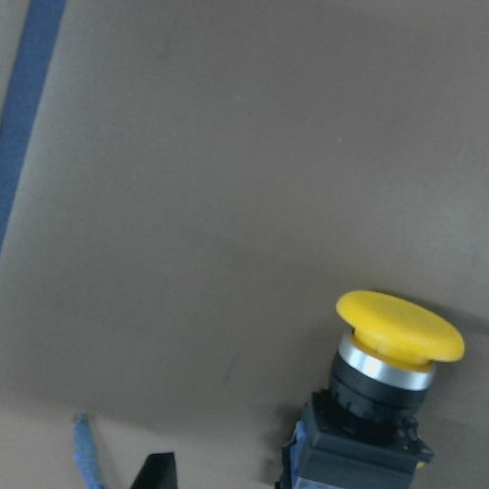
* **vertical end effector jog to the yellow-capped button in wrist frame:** 4.3 centimetres up
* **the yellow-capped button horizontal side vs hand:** right
